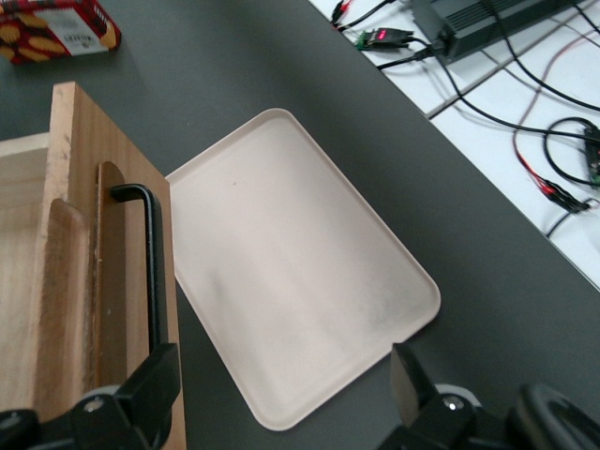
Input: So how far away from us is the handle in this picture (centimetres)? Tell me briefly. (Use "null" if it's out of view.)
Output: Roughly 23.1 centimeters from the viewpoint.
